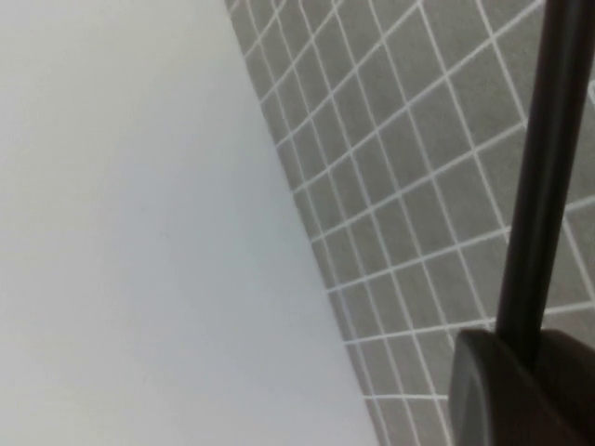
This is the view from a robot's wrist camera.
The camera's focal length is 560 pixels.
[request] Tell me the distance between the camera and the spot at pixel (405,117). Use cm. Just the number.
[reply] 41.1
[request] Tell me the distance between the camera and the spot at pixel (206,97). Use cm. Just the number.
[reply] 54.8
[request] Tell me the distance between the camera and the spot at pixel (227,102). Use cm. Just the number.
[reply] 55.6
[request] Tell me the distance between the camera and the spot at pixel (497,423). Use cm. Just the number.
[reply] 7.6
[request] Tell me the distance between the camera and the spot at pixel (336,108). Use cm. Just the number.
[reply] 49.3
